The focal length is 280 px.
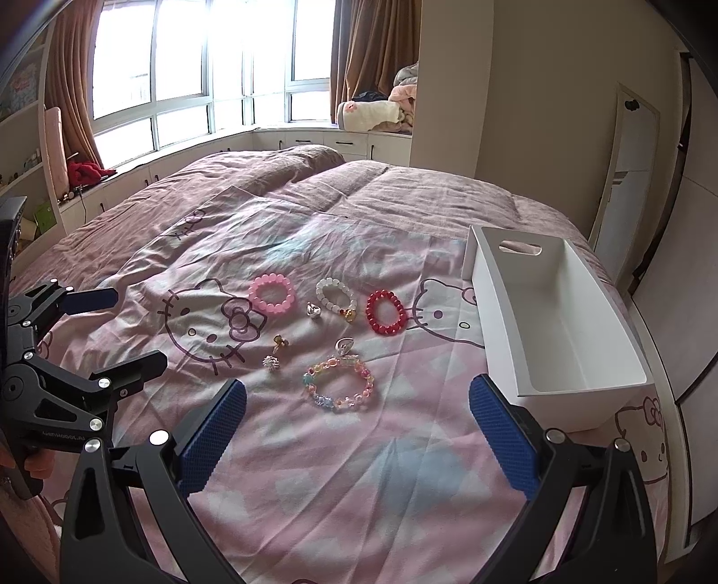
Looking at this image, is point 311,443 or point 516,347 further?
point 311,443

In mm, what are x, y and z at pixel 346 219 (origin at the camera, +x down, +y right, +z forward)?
(-169, -27, 573)

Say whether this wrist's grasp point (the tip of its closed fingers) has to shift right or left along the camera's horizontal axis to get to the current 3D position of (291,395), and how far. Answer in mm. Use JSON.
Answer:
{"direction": "left", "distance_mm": 77}

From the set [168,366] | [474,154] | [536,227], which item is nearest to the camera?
[168,366]

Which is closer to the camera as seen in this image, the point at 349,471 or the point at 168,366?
the point at 349,471

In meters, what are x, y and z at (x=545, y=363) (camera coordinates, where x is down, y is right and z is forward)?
(0.087, 0.250, 0.301)

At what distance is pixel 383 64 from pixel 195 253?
87.48 inches

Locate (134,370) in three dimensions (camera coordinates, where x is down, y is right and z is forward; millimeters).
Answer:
(41, -128, 115)

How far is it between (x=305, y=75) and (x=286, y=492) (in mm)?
3011

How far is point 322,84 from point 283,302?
2.606 metres

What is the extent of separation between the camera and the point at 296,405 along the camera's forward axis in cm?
28.3

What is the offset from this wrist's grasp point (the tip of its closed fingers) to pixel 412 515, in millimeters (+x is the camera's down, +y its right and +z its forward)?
(154, 46, 55)

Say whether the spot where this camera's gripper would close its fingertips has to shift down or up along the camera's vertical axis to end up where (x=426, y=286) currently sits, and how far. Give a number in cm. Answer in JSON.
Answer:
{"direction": "up", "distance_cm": 5.5}

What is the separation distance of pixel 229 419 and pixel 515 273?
1.501 ft

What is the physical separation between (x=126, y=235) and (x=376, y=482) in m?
0.816

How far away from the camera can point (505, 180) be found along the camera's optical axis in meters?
1.320

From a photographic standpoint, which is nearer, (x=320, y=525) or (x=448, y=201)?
(x=320, y=525)

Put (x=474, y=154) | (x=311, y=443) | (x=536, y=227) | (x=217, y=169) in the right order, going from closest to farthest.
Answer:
1. (x=311, y=443)
2. (x=536, y=227)
3. (x=217, y=169)
4. (x=474, y=154)

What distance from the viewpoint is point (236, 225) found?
1.679 ft

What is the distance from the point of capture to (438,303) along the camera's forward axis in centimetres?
39.4

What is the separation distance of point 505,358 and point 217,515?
314 millimetres

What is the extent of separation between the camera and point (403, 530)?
0.174 metres

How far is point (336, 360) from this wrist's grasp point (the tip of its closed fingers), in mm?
208

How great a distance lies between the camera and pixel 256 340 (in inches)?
13.29

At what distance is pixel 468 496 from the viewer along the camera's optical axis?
0.190m

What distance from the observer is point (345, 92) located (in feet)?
6.174

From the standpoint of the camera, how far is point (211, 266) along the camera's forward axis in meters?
0.416
